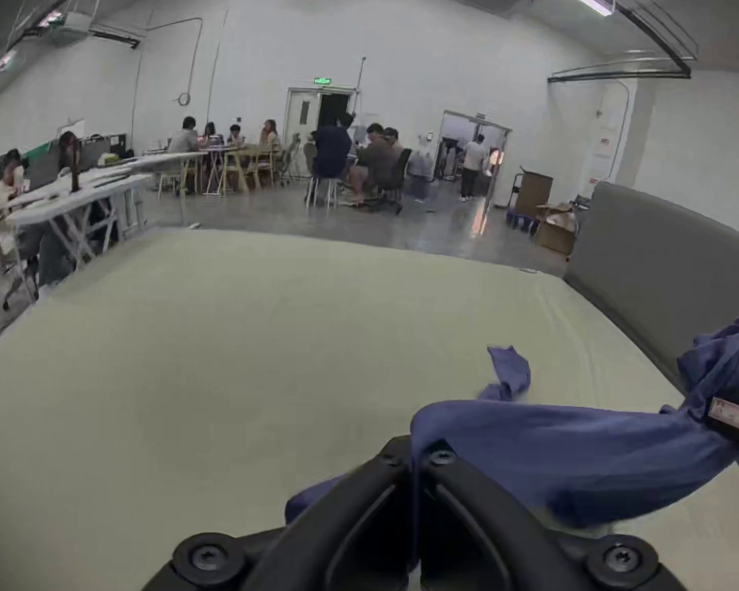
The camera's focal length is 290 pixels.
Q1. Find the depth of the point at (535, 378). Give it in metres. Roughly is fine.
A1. about 0.56 metres

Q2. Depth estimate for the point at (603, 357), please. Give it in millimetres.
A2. about 649 millimetres

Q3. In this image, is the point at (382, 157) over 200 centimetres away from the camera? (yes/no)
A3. yes

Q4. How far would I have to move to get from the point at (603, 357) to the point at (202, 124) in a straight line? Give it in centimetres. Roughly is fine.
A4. about 803 centimetres

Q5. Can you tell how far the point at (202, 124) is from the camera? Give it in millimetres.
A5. about 5599 millimetres

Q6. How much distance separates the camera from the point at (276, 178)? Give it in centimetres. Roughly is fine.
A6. about 522 centimetres

